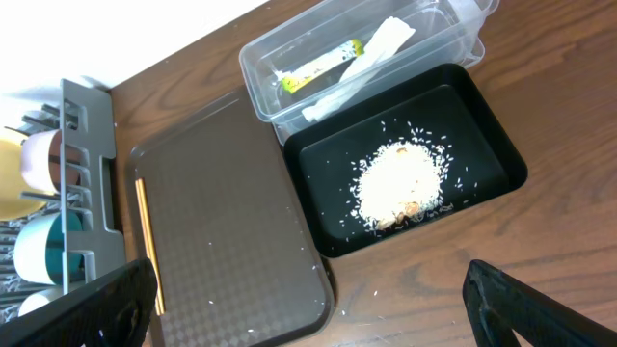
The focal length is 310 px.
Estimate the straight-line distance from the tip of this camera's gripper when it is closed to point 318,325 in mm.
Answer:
365

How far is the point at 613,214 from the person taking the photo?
35.2cm

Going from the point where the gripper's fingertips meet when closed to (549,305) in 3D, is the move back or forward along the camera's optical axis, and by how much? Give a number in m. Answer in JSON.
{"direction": "back", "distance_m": 0.029}

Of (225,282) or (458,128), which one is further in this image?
(225,282)

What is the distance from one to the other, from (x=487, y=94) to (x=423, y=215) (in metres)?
0.189

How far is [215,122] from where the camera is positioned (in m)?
0.558

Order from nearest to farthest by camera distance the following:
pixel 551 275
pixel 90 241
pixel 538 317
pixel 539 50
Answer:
pixel 538 317 → pixel 551 275 → pixel 539 50 → pixel 90 241

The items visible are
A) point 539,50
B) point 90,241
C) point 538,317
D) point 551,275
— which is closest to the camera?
point 538,317

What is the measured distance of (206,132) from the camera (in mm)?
560

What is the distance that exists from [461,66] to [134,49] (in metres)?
0.584

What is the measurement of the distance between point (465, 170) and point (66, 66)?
0.719 metres

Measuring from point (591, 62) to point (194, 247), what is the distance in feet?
2.028

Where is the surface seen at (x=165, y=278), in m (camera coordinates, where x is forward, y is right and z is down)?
(0.512, -0.231, 0.175)

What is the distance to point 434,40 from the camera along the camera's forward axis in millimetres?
381

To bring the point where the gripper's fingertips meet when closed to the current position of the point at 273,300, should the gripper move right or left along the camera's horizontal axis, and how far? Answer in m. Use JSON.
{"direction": "left", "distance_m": 0.046}

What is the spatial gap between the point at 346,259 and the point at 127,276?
14.81 inches

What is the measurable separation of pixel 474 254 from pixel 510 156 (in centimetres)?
12.9

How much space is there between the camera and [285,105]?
50.5 centimetres

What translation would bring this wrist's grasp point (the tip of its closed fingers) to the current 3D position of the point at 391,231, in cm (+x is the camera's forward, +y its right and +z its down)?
(32.5, 11.6, 4.5)

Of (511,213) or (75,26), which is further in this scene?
(75,26)

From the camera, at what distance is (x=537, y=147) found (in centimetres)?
39.2

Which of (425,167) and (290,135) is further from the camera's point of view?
(290,135)

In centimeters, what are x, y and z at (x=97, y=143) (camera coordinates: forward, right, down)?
(59.0, -39.5, -5.5)

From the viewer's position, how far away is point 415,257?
405mm

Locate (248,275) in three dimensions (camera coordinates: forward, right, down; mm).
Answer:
(469, -86, 155)

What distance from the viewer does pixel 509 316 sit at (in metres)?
0.074

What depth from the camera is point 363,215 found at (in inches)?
17.19
